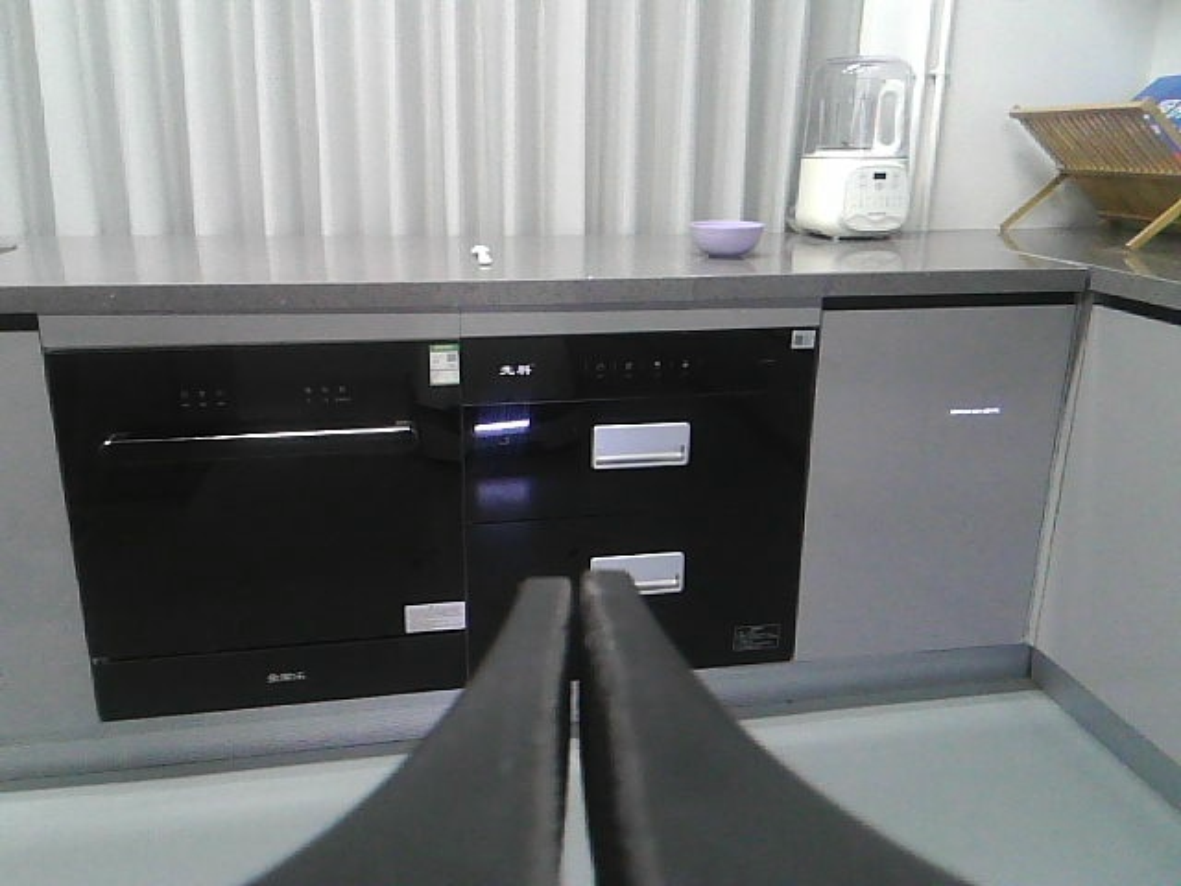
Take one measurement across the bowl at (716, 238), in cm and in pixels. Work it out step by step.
Actual size ≈ 11.5 cm
Endpoints: (692, 238), (759, 238)
Apparent size = 759 − 692 = 67 px
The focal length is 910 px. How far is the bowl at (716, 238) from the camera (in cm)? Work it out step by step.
Distance = focal length × actual size / apparent size = 910 × 11.5 / 67 = 156.2 cm
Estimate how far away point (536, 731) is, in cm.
8.0
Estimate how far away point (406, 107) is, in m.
1.889
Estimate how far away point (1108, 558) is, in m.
1.534
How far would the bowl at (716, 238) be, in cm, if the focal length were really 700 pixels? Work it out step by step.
Distance = focal length × actual size / apparent size = 700 × 11.5 / 67 = 120.1 cm
